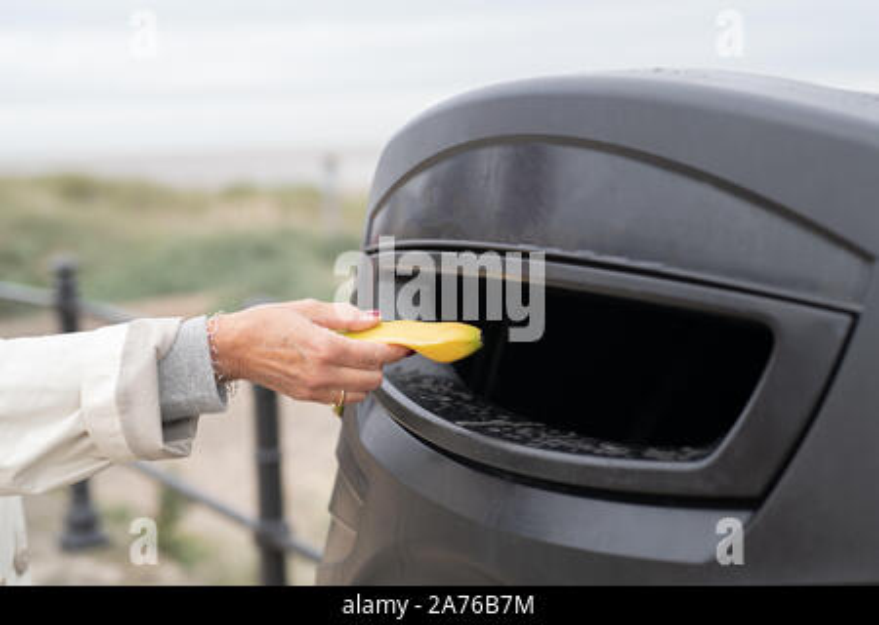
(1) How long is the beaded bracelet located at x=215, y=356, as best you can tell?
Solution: 0.07 meters
